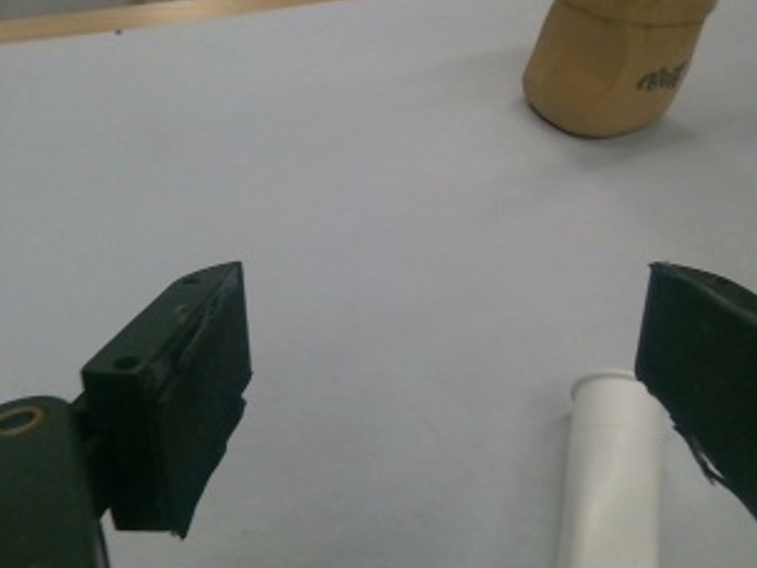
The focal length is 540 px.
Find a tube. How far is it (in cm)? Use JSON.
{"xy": [611, 484], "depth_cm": 13.3}
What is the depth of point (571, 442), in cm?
15.1
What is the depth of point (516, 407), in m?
0.17
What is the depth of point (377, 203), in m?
0.24
